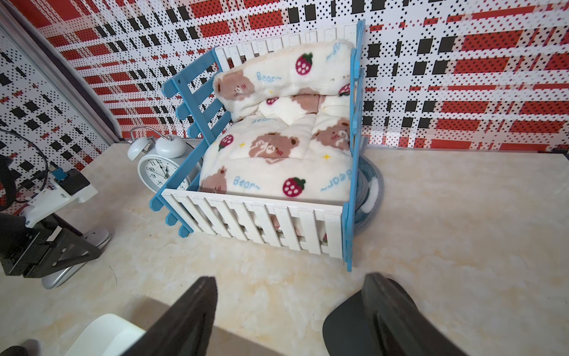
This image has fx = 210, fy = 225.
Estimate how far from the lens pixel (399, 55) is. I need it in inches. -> about 14.0 in
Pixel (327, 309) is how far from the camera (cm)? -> about 26.8 cm
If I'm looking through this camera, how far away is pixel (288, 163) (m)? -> about 0.319 m
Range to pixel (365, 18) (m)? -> about 0.335 m
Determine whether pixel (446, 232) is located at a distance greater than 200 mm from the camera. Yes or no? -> yes
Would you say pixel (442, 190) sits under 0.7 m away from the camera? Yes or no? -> yes
